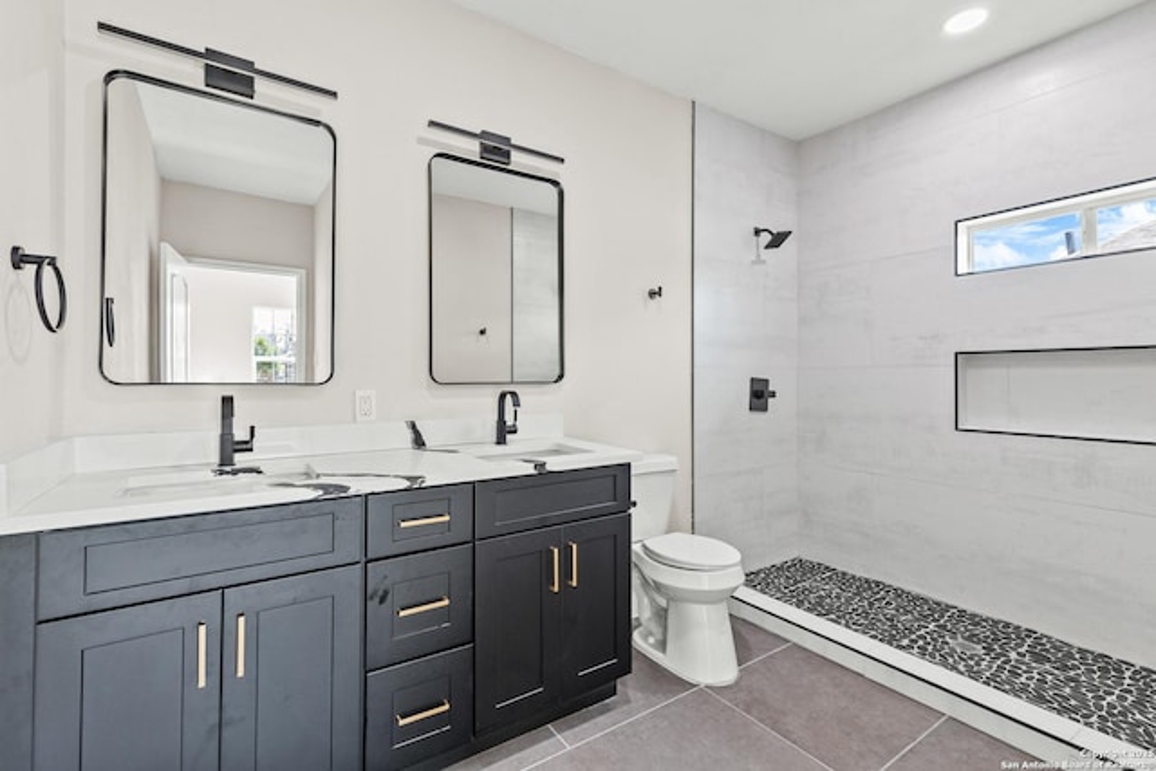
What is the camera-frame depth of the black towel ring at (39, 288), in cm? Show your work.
Opposite edges: (14, 245), (60, 330)
Actual size across the line of sight ≈ 22.2 cm
Size in the image = √((60 - 14)² + (330 - 245)²) = 97 px
Focal length ≈ 550 px
Distance from the camera = focal length · actual size / size in the image = 550 · 22.2 / 97 = 125.9 cm
